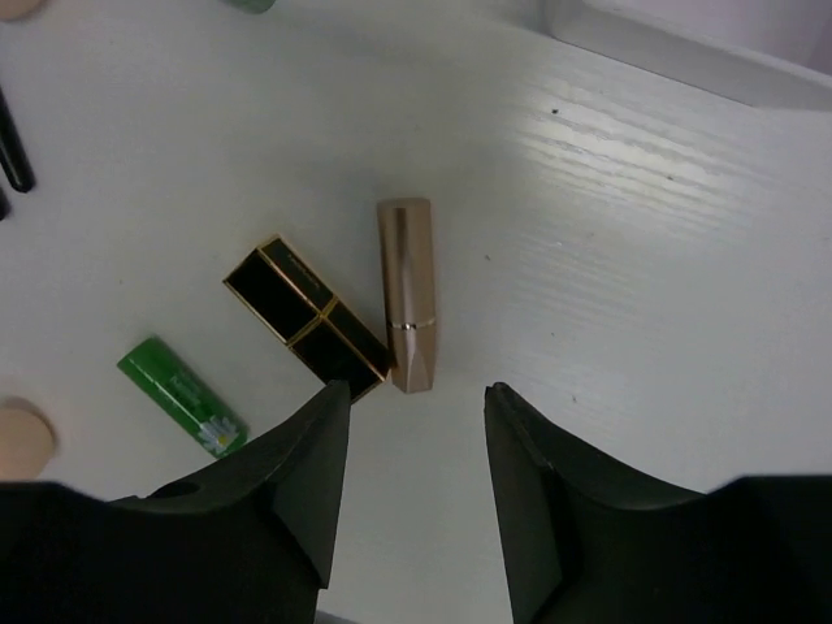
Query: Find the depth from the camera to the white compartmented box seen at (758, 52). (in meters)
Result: 0.171
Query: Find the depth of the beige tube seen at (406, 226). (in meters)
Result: 0.190
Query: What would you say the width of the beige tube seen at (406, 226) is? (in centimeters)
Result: 2.0
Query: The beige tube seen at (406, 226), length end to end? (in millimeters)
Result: 80
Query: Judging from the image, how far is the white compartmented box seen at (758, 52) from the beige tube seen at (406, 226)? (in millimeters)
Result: 133
